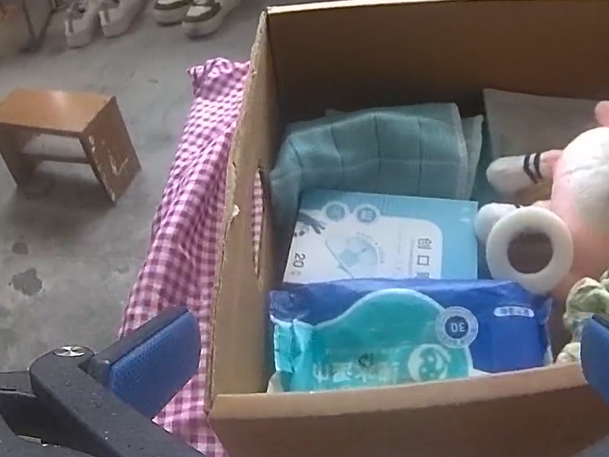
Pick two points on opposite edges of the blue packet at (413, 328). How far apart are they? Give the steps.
True size ≈ 14.0 cm
Edges: (273, 340), (547, 317)
Size in the image = √((547 - 273)² + (340 - 317)²) = 275 px
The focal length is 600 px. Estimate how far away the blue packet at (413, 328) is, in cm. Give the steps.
Distance from the camera = focal length × true size / size in the image = 600 × 14.0 / 275 = 30.5 cm
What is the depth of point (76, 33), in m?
1.601
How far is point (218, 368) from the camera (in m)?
0.200
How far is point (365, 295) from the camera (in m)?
0.299
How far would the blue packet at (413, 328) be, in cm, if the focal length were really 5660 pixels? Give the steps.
Distance from the camera = focal length × true size / size in the image = 5660 × 14.0 / 275 = 288.1 cm
